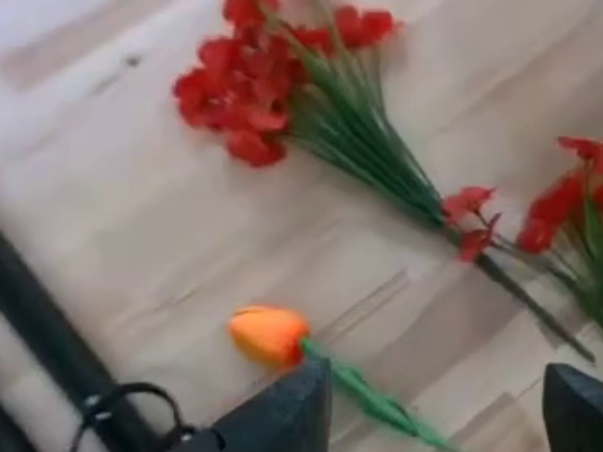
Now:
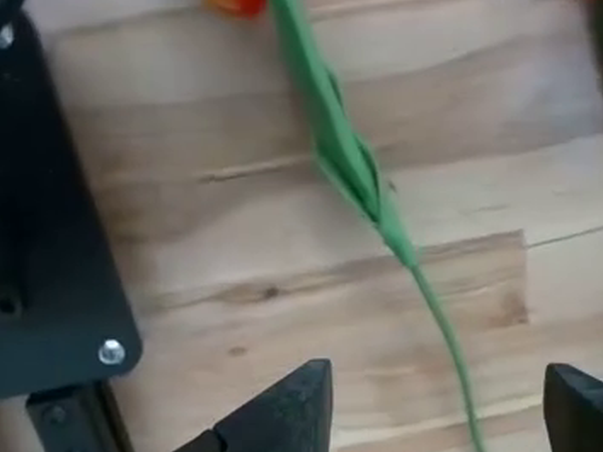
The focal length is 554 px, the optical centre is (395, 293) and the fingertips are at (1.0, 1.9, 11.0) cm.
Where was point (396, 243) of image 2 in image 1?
[434, 441]
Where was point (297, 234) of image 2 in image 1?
out of view
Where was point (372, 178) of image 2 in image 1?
[401, 412]
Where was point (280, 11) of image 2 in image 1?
[314, 354]
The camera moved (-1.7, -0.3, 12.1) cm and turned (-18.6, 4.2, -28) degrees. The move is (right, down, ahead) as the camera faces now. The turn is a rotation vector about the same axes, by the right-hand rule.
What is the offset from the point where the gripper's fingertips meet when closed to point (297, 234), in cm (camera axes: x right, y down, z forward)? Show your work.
Match in image 1: out of view, so can't triangulate
Depth ≈ 21.5 cm
Right of the camera = (x - centre x) * depth / focal length = (297 - 395) * 21.5 / 554 = -3.8 cm
Down from the camera = (y - centre y) * depth / focal length = (234 - 293) * 21.5 / 554 = -2.3 cm
From the fingertips = (right, down, depth) - fingertips = (-3.8, -2.3, 21.5) - (1.0, 1.9, 11.0) = (-4.8, -4.2, 10.5) cm
Between the fingers? no
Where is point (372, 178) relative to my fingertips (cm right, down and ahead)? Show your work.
Match in image 1: (401, 412)
Lens distortion: small
Corrected for the turn = (401, 412) rotated by (18.6, -4.2, 28) degrees = (349, 216)
Parallax in y = 216 - 178 = 38 px
Pixels from centre = 216 - 293 = -77 px
Depth = (focal length * move down - pixels from centre * move ahead) / parallax = (554 * (-0.3) - (-77) * 12.1) / 38 = (-166.2 - (-931.7)) / 38 = 765.5 / 38 = 20.1 cm
Right of the camera = (x - centre x) * depth / focal length = (372 - 395) * 20.1 / 554 = -0.8 cm
Down from the camera = (y - centre y) * depth / focal length = (178 - 293) * 20.1 / 554 = -4.2 cm
From the fingertips = (right, down, depth) - fingertips = (-0.8, -4.2, 20.1) - (1.0, 1.9, 11.0) = (-1.8, -6.1, 9.1) cm
Between the fingers? no
